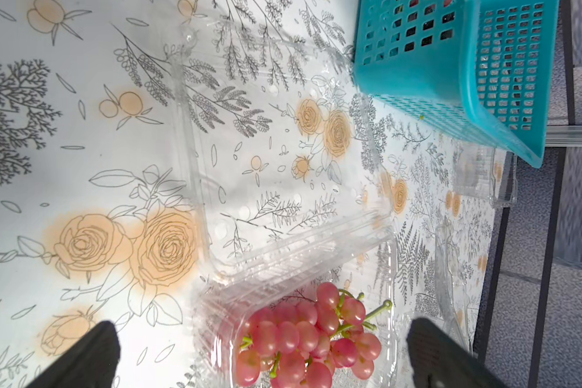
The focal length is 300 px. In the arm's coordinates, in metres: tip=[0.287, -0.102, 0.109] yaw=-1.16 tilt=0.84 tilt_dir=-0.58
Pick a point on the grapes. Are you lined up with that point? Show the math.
Grapes: at (308, 346)
Where the gripper would land, going straight down: (144, 256)
Error right in the picture ≈ 0.101 m
Error up in the picture ≈ -0.076 m
Picture right, in the arm's axes = (cos(yaw), sin(yaw)) = (cos(-1.16), sin(-1.16)) = (0.399, -0.917)
Picture up, in the arm's axes = (-sin(yaw), cos(yaw)) = (0.917, 0.399)
Move = error right * picture right + error up * picture up = 0.101 * (0.399, -0.917) + (-0.076) * (0.917, 0.399) = (-0.029, -0.123) m
New position = tip + move = (0.287, -0.102) + (-0.029, -0.123) = (0.258, -0.225) m
Length of the move = sqrt((-0.029)^2 + (-0.123)^2) = 0.126 m
Lined up (within 0.02 m)? 0.126 >= 0.02, so no
